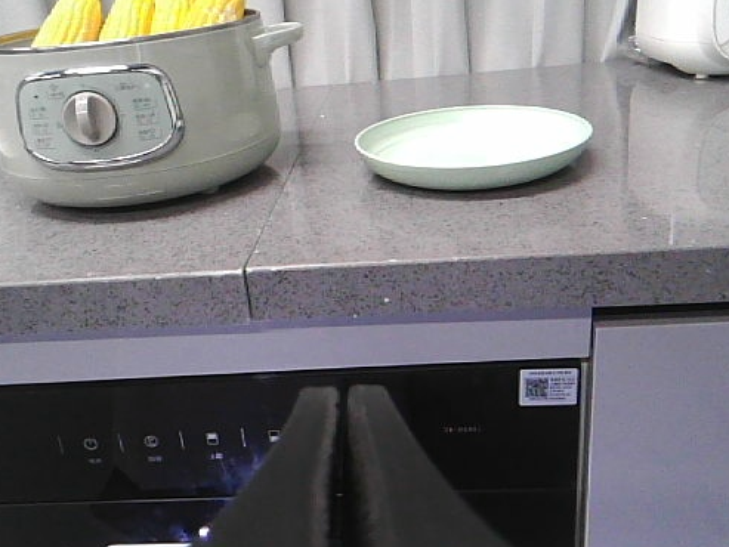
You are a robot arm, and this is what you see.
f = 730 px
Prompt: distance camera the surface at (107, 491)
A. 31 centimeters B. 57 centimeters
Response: B

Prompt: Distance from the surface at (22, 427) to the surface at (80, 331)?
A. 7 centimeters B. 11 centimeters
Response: B

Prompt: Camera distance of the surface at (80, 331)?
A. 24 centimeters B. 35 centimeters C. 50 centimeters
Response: C

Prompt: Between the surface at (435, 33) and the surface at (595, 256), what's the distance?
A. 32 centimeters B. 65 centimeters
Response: B

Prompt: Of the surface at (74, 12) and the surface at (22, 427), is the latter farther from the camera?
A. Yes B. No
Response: B

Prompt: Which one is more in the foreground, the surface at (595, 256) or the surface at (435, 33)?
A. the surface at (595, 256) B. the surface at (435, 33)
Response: A

